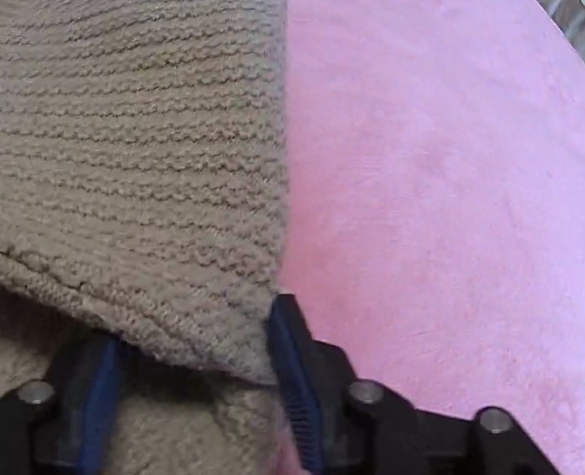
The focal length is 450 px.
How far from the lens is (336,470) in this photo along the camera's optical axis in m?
0.071

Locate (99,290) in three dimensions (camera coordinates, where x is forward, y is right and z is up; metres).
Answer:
(0.105, -0.048, -0.014)

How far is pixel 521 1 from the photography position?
436 mm

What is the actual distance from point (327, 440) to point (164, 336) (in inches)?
1.95

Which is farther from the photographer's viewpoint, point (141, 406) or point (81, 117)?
point (81, 117)

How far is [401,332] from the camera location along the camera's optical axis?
156mm

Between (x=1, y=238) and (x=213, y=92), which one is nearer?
(x=1, y=238)

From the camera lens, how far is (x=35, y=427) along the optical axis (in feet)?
0.218

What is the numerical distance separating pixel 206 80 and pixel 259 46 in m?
0.029

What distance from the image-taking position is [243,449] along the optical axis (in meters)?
0.115

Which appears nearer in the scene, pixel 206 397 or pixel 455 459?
pixel 455 459

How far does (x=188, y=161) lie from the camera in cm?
14.2

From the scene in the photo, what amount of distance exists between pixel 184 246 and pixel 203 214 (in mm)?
14

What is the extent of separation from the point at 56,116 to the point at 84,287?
8.4cm

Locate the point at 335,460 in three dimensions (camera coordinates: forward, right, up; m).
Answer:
(0.072, 0.009, -0.039)

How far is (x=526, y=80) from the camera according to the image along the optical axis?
0.307 m

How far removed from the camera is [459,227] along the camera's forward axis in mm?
192

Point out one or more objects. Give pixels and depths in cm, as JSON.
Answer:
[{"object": "pink bed", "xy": [453, 97], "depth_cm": 25.2}, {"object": "large beige knit sweater", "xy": [22, 141], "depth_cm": 13.7}]
